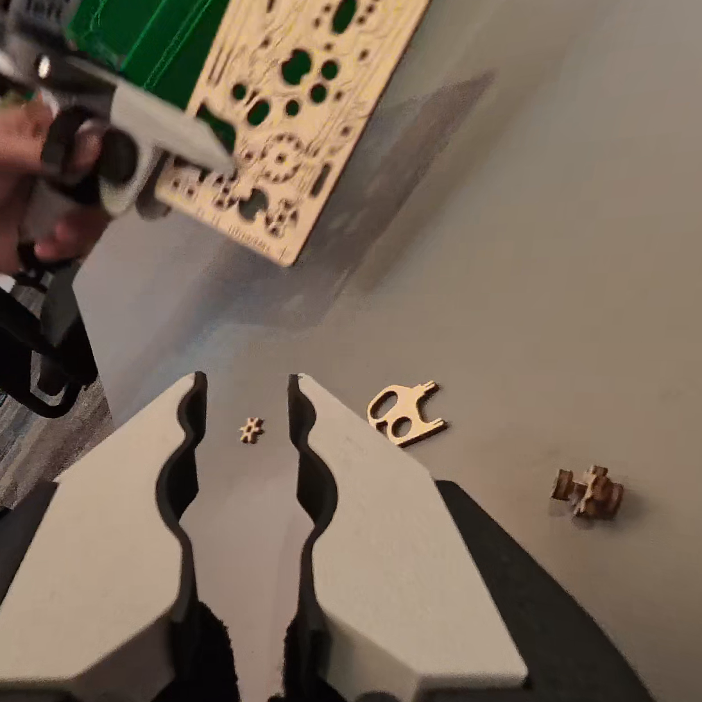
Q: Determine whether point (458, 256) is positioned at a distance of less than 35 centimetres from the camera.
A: yes
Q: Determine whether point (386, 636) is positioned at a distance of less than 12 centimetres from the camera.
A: yes
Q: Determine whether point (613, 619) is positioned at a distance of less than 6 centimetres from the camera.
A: no
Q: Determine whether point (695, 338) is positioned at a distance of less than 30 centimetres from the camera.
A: yes
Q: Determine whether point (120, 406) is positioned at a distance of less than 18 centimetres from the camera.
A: no
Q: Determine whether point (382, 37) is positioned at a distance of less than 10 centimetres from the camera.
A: no
